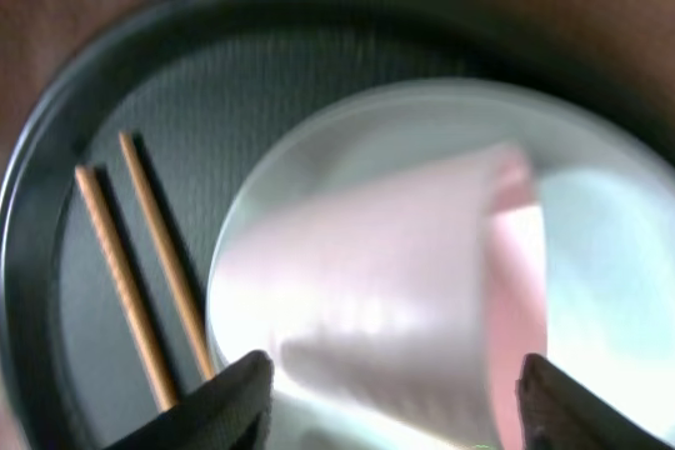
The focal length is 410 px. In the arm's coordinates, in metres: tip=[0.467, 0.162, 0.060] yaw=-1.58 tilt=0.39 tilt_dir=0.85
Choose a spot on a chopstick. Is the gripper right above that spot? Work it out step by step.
Chopstick: at (164, 393)
Spot straight below the gripper: (397, 364)
Offset right in the image ≈ -0.143 m
Offset up in the image ≈ -0.072 m
Image right, in the arm's axes = (cos(yaw), sin(yaw)) = (cos(-1.58), sin(-1.58)) = (-0.009, -1.000)
Image up, in the arm's axes = (-sin(yaw), cos(yaw)) = (1.000, -0.009)
Move = offset right × image right + offset up × image up = -0.143 × (-0.009, -1.000) + (-0.072) × (1.000, -0.009) = (-0.071, 0.144) m
New position = tip + move = (0.467, 0.162) + (-0.071, 0.144) = (0.396, 0.306) m
Length of the move = √((-0.071)² + 0.144²) = 0.161 m
Lined up (within 0.02 m)? 0.161 ≥ 0.02, so no
